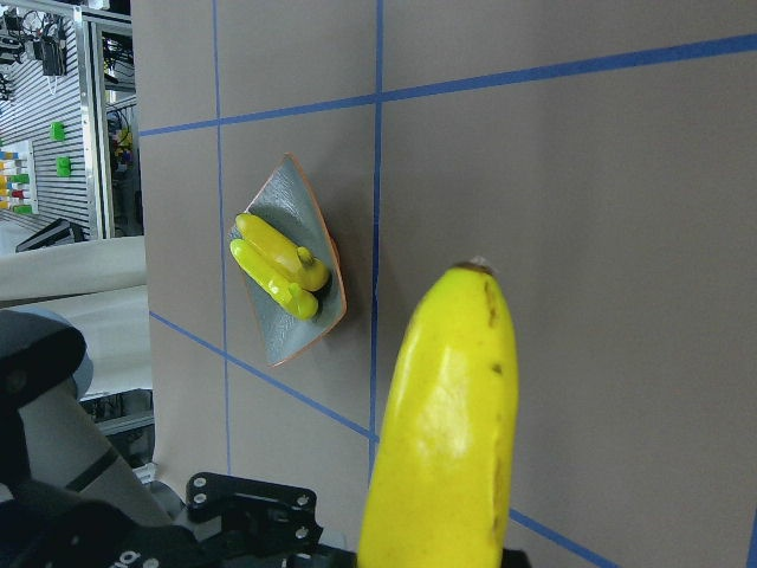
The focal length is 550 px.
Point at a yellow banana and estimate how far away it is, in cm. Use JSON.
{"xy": [290, 259], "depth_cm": 64.7}
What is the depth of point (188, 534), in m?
0.225
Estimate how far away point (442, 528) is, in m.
0.139
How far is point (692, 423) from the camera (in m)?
0.389
